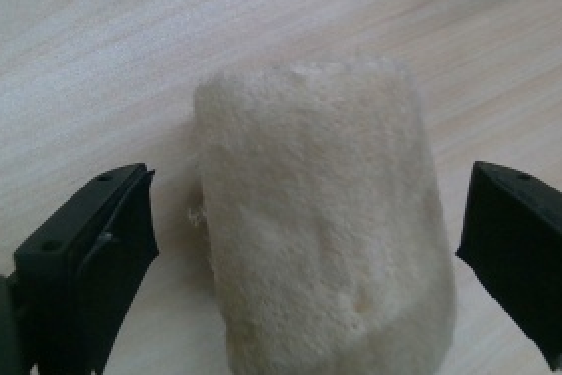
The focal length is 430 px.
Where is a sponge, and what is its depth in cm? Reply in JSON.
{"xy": [332, 254], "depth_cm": 9.4}
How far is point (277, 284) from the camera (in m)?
0.097
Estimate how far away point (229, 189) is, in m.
0.099
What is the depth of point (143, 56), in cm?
13.9
